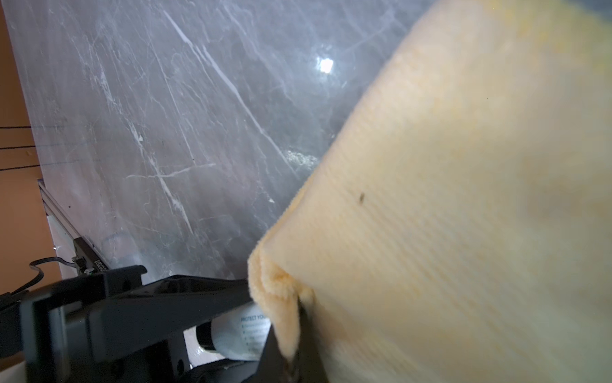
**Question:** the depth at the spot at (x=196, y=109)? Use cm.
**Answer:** 13.8 cm

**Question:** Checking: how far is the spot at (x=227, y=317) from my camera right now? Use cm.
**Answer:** 11.8 cm

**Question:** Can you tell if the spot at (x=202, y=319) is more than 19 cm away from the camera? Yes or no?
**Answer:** No

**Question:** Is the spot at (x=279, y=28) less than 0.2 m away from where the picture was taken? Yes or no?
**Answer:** Yes

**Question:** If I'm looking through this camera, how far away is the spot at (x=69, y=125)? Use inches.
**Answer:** 10.5 in

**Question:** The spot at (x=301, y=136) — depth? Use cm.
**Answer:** 10.6 cm

